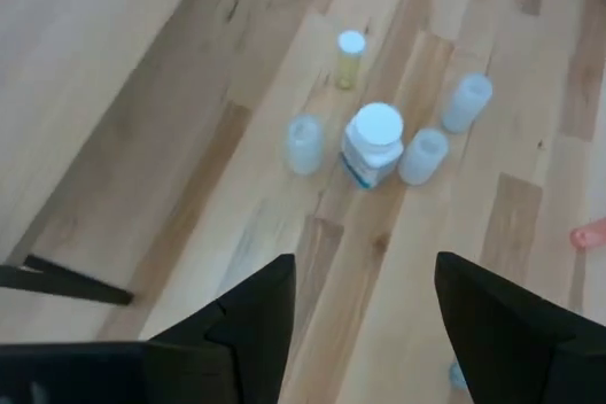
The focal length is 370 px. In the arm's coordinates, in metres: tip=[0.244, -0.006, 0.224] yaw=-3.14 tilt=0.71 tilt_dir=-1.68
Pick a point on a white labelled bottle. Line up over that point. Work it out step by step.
White labelled bottle: at (472, 94)
Going straight down, the gripper lands at: (319, 321)
Gap right in the picture ≈ 0.137 m
Gap up in the picture ≈ 0.199 m
Picture right, in the arm's axes = (cos(yaw), sin(yaw)) = (cos(-3.14), sin(-3.14)) = (-1.000, -0.002)
Picture up, in the arm's axes = (-sin(yaw), cos(yaw)) = (0.002, -1.000)
Move = gap right · picture right + gap up · picture up = 0.137 · (-1.000, -0.002) + 0.199 · (0.002, -1.000) = (-0.137, -0.199) m
Goal = tip + move = (0.244, -0.006) + (-0.137, -0.199) = (0.107, -0.205) m
Distance to move = √((-0.137)² + (-0.199)²) = 0.242 m
Already lined up (within 0.02 m)? 0.242 ≥ 0.02, so no
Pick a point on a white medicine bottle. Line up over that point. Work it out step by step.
White medicine bottle: at (372, 148)
Going straight down, the gripper lands at: (319, 321)
Gap right in the picture ≈ 0.038 m
Gap up in the picture ≈ 0.131 m
Picture right, in the arm's axes = (cos(yaw), sin(yaw)) = (cos(-3.14), sin(-3.14)) = (-1.000, -0.002)
Picture up, in the arm's axes = (-sin(yaw), cos(yaw)) = (0.002, -1.000)
Move = gap right · picture right + gap up · picture up = 0.038 · (-1.000, -0.002) + 0.131 · (0.002, -1.000) = (-0.038, -0.131) m
Goal = tip + move = (0.244, -0.006) + (-0.038, -0.131) = (0.206, -0.137) m
Distance to move = √((-0.038)² + (-0.131)²) = 0.136 m
Already lined up (within 0.02 m)? 0.136 ≥ 0.02, so no
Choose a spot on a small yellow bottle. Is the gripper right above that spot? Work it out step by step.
Small yellow bottle: at (352, 43)
Going straight down, the gripper lands at: (319, 321)
Gap right in the picture ≈ 0.025 m
Gap up in the picture ≈ 0.248 m
Picture right, in the arm's axes = (cos(yaw), sin(yaw)) = (cos(-3.14), sin(-3.14)) = (-1.000, -0.002)
Picture up, in the arm's axes = (-sin(yaw), cos(yaw)) = (0.002, -1.000)
Move = gap right · picture right + gap up · picture up = 0.025 · (-1.000, -0.002) + 0.248 · (0.002, -1.000) = (-0.025, -0.248) m
Goal = tip + move = (0.244, -0.006) + (-0.025, -0.248) = (0.219, -0.254) m
Distance to move = √((-0.025)² + (-0.248)²) = 0.249 m
Lined up (within 0.02 m)? 0.249 ≥ 0.02, so no
